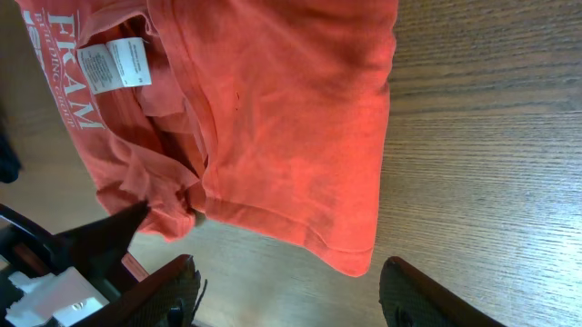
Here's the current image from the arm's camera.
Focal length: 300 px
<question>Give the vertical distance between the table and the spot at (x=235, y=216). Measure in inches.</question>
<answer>Approximately 1.1 in</answer>
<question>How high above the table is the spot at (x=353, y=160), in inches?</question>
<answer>Approximately 1.3 in</answer>
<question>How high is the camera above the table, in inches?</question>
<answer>Approximately 7.3 in</answer>
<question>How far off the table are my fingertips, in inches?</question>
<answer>Approximately 4.9 in</answer>
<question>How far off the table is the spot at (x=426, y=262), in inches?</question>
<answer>Approximately 0.0 in</answer>
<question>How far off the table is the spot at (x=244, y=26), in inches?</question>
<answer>Approximately 1.3 in</answer>
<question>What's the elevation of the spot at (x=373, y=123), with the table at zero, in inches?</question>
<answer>Approximately 1.2 in</answer>
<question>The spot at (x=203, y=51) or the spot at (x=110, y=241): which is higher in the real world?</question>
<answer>The spot at (x=110, y=241)</answer>
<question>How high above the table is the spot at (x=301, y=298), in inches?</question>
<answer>Approximately 0.0 in</answer>
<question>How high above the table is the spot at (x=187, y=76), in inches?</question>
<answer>Approximately 1.5 in</answer>
